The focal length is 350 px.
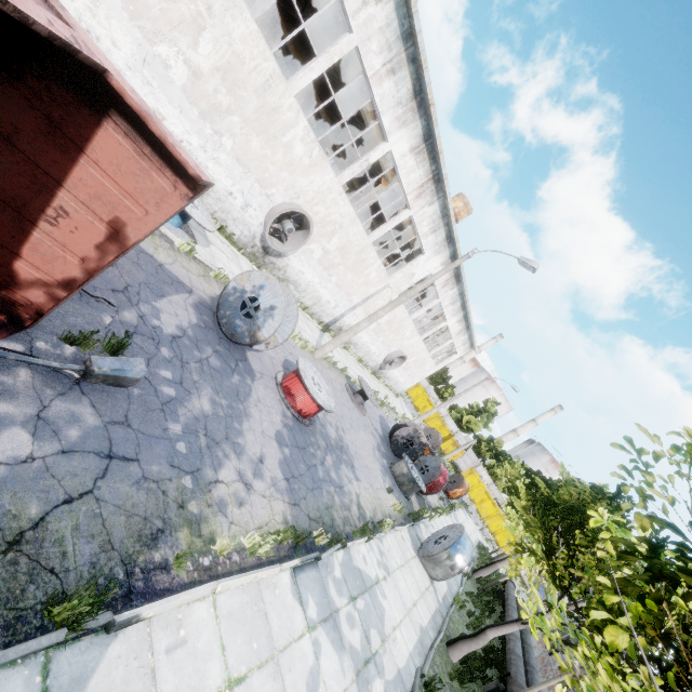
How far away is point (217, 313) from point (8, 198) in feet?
19.9

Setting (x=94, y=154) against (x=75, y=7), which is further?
(x=75, y=7)

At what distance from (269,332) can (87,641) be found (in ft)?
21.6

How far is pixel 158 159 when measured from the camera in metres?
3.66

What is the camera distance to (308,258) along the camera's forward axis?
17.9m

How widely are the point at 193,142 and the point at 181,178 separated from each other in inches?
391

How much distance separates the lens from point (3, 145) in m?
3.25

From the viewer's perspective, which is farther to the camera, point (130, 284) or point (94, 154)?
point (130, 284)

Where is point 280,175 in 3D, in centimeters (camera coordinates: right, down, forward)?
(-262, -681, 1384)

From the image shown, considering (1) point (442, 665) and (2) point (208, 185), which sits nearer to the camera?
(2) point (208, 185)

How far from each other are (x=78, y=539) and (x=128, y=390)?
2268mm

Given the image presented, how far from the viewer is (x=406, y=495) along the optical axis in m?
16.7

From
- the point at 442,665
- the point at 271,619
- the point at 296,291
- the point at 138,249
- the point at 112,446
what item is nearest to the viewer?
the point at 112,446

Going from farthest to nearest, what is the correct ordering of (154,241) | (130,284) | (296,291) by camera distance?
(296,291), (154,241), (130,284)

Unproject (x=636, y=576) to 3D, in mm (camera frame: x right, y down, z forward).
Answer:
(1896, 1508, 2260)

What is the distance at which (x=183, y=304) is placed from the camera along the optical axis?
27.8 feet

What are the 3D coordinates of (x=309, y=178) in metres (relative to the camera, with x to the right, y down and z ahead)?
(-1.51, -6.99, 14.47)

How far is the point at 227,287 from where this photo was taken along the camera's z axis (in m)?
9.59

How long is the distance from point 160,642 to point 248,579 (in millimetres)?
1556

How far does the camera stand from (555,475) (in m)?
72.3

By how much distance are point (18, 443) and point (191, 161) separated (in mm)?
3512

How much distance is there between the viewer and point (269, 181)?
13.8m

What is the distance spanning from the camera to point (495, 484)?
51469mm
